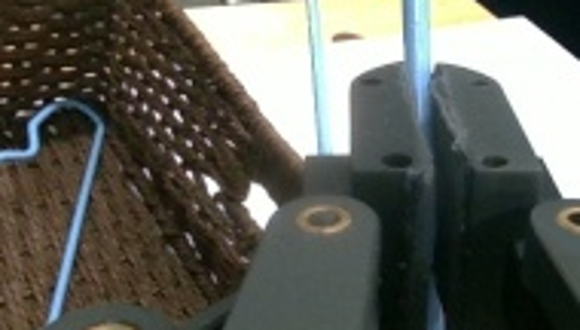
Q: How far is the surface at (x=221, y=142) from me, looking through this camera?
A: 31.9 centimetres
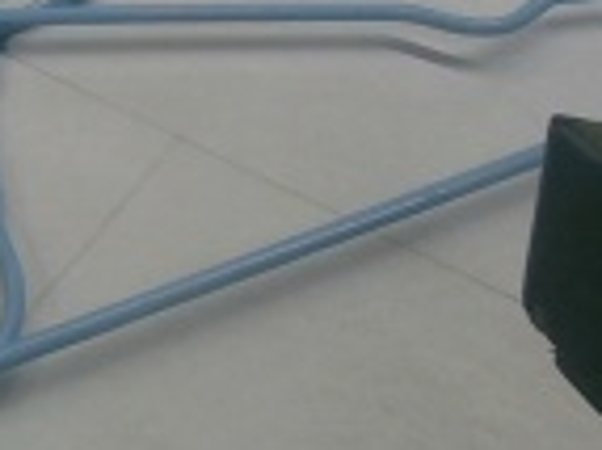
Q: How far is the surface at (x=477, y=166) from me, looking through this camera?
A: 20.5 centimetres
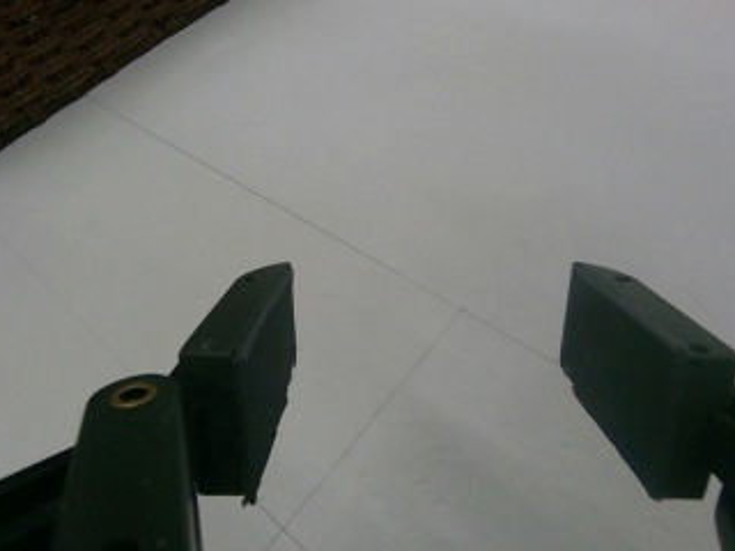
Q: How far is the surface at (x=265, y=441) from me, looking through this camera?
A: 8.0 centimetres
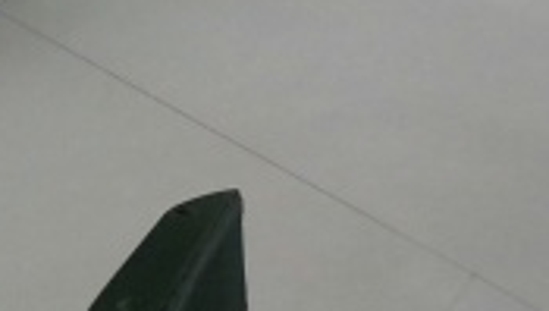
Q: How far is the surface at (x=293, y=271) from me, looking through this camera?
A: 19.6 centimetres
